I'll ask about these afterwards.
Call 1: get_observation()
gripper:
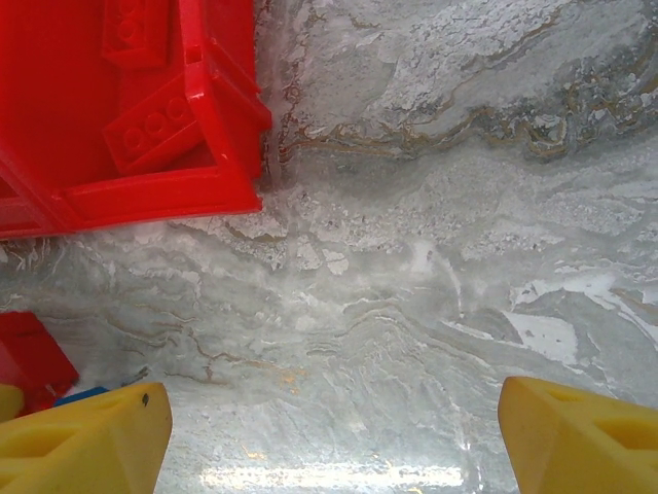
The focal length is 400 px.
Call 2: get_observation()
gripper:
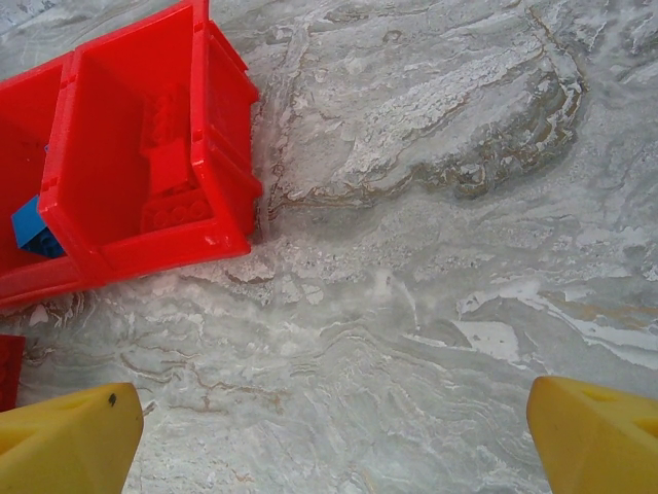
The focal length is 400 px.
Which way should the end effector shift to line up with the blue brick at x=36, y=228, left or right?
left

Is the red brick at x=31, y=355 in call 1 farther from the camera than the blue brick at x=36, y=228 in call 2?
no

